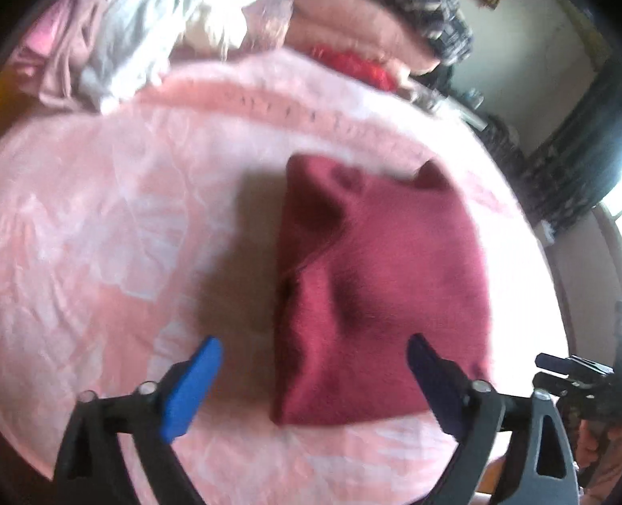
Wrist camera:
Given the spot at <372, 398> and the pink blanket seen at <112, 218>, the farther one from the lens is the pink blanket seen at <112, 218>.
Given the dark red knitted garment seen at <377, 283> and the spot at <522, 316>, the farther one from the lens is the spot at <522, 316>.
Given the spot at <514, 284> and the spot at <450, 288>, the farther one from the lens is the spot at <514, 284>.
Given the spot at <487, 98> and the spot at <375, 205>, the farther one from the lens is the spot at <487, 98>.
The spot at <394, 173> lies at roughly 37.9 cm from the camera.
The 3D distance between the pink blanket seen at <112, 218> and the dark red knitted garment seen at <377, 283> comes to 26.7 cm.
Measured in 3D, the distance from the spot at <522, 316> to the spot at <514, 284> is 6.5 cm.
